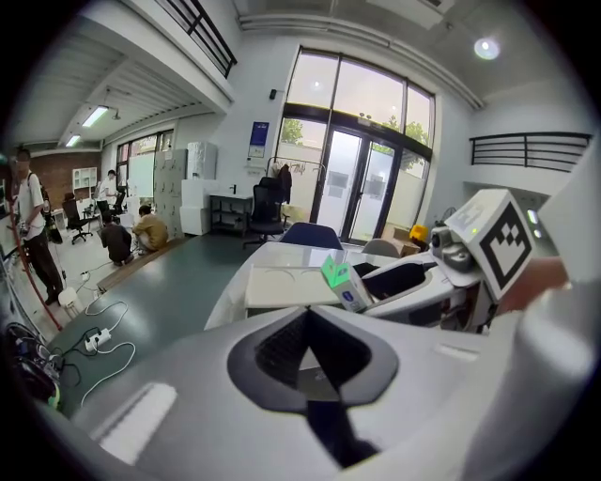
Which is nearer in depth, the spot at 309,221 or the spot at 386,254? Tell me briefly.
Should be the spot at 386,254.
Which is nearer in depth, the spot at 216,281 or the spot at 362,196? Tell me briefly.
Should be the spot at 216,281.
Which is nearer in depth, the spot at 236,115 or the spot at 361,347? Tell me briefly.
Should be the spot at 361,347.
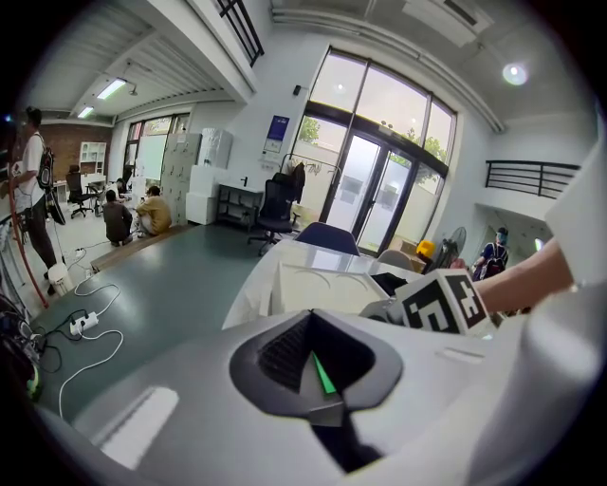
Which is nearer in depth, the spot at 410,166 or the spot at 342,259? Tell me briefly.
Should be the spot at 342,259.
Which is nearer in depth, the spot at 301,219 or the spot at 270,145? Tell me briefly.
Should be the spot at 270,145.
Which is nearer in depth, the spot at 365,239 or the spot at 381,177? Tell me briefly.
Should be the spot at 381,177.
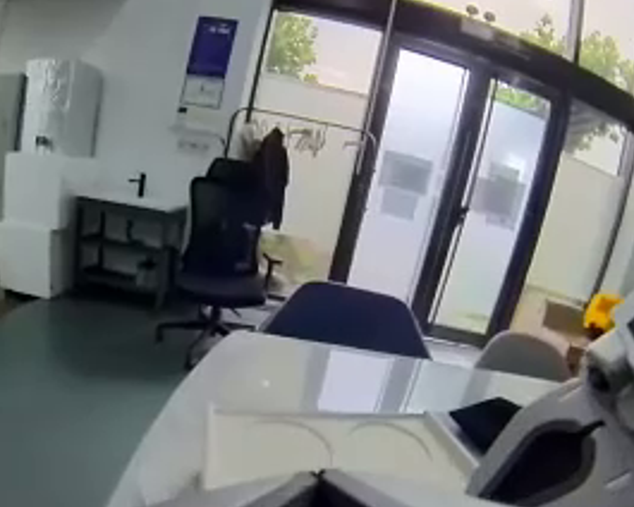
Which is nearer in depth, the spot at 319,352 or the spot at 223,170? Tell me briefly.
Should be the spot at 319,352.
Which is nearer in depth, the spot at 496,247 or the spot at 130,53? Tell me briefly.
Should be the spot at 130,53.
